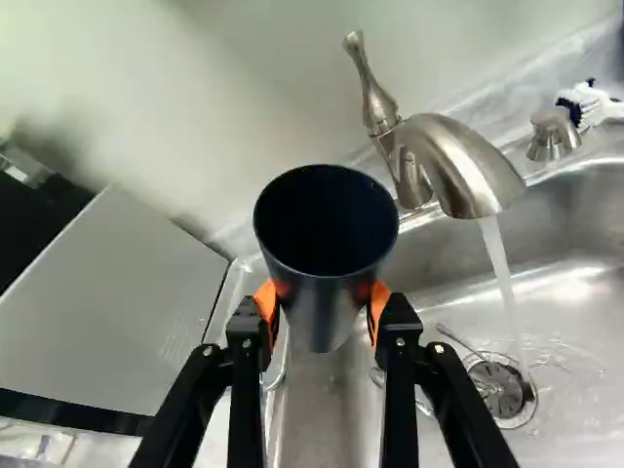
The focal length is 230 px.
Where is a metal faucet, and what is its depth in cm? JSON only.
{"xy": [556, 129], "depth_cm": 29.5}
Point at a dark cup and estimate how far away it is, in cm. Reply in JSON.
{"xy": [326, 219], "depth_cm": 14.4}
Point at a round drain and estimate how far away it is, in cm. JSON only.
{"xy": [510, 397], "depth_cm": 36.6}
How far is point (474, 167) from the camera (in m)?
0.15
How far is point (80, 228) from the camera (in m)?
0.38
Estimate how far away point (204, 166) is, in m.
0.49
